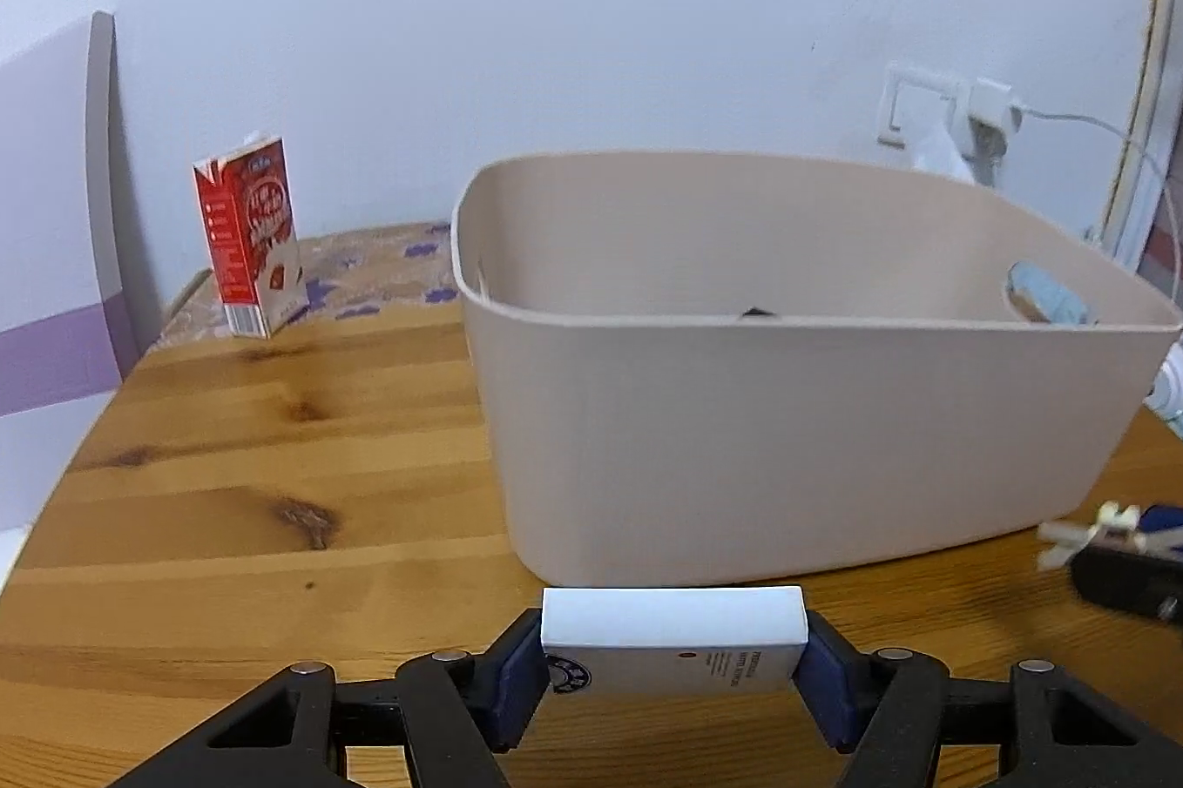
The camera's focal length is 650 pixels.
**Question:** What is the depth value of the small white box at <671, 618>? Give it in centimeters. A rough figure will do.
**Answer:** About 14 centimeters.

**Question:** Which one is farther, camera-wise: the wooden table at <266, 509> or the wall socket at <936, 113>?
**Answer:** The wall socket is farther.

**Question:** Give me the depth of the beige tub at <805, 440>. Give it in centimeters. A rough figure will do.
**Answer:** Depth: 18 centimeters.

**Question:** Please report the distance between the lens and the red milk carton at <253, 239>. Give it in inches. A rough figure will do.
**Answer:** The red milk carton at <253, 239> sits about 13 inches away.

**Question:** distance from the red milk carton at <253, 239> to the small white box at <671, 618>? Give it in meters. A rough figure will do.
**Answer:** That's roughly 0.38 meters.

